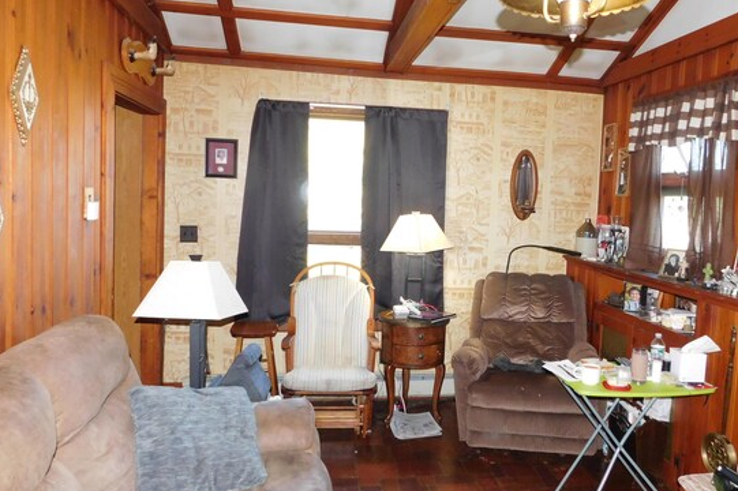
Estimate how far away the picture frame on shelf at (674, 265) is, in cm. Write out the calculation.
Endpoints: (672, 249), (672, 277)
Physical size ≈ 17.3 cm
Apparent size = 277 - 249 = 28 px
Focal length ≈ 580 px
Distance from the camera = focal length × physical size / apparent size = 580 × 17.3 / 28 = 358.4 cm
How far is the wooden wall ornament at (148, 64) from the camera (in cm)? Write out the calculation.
Endpoints: (123, 67), (173, 67)
Physical size ≈ 29.9 cm
Apparent size = 173 - 123 = 50 px
Distance from the camera = focal length × physical size / apparent size = 580 × 29.9 / 50 = 346.8 cm
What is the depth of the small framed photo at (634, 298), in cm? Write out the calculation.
Endpoints: (634, 283), (634, 313)
Physical size ≈ 19.8 cm
Apparent size = 313 - 283 = 30 px
Distance from the camera = focal length × physical size / apparent size = 580 × 19.8 / 30 = 382.8 cm
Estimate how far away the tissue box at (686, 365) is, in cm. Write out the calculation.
Endpoints: (670, 365), (707, 365)
Physical size ≈ 17.7 cm
Apparent size = 707 - 670 = 37 px
Distance from the camera = focal length × physical size / apparent size = 580 × 17.7 / 37 = 277.5 cm
